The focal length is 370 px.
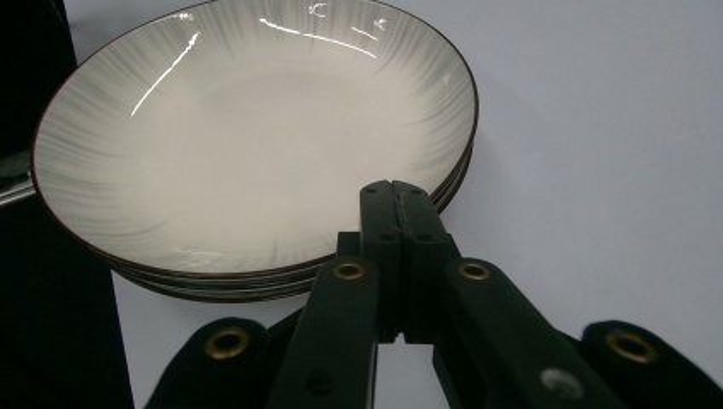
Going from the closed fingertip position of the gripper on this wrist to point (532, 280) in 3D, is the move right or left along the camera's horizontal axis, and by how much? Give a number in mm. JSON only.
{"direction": "right", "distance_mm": 62}

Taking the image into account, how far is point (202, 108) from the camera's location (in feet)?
0.695

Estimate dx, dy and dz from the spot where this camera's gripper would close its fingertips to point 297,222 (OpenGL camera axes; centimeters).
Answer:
(-3.6, -0.1, -5.0)

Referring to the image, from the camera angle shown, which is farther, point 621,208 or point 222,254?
point 621,208

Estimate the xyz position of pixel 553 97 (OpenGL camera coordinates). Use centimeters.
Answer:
(11.6, 6.4, -22.3)

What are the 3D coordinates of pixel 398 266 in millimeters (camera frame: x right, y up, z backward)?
(8, -13, -79)

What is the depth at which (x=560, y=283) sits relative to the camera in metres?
0.151

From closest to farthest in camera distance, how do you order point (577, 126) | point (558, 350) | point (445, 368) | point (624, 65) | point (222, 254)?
point (558, 350), point (445, 368), point (222, 254), point (577, 126), point (624, 65)

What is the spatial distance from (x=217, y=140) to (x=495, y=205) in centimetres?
14.7

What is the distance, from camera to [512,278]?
0.153 m

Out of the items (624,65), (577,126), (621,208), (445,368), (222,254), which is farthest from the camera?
(624,65)

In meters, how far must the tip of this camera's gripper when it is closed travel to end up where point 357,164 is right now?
0.076

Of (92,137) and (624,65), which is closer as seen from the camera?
(92,137)

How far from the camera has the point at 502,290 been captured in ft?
0.214

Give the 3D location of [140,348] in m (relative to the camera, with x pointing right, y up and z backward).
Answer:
(-0.084, -0.055, -0.140)

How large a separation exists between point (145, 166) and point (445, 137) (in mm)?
147

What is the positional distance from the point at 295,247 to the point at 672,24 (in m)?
0.319

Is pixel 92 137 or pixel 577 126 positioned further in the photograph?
pixel 577 126

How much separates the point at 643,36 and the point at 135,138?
33.7 cm

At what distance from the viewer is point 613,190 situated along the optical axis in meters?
0.179

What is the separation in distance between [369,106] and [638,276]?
150mm

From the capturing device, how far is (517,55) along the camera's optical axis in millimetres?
252

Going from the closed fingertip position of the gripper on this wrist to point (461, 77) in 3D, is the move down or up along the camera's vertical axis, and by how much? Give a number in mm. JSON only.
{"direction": "up", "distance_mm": 67}

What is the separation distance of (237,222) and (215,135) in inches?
2.47

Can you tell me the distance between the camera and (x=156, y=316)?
14.7 cm

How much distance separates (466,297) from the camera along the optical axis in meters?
0.063

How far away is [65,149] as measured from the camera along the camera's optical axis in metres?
0.165
